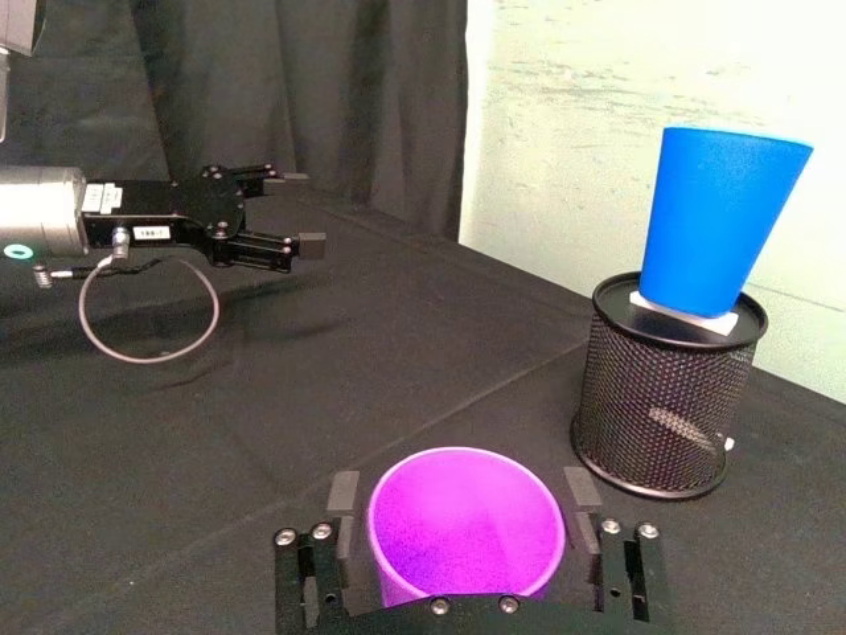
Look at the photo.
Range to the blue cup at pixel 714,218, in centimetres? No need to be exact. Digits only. 23
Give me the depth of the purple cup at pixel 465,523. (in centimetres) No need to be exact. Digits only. 17
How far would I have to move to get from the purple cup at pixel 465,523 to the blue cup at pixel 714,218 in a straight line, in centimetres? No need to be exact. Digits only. 17
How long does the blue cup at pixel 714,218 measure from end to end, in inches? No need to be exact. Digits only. 3
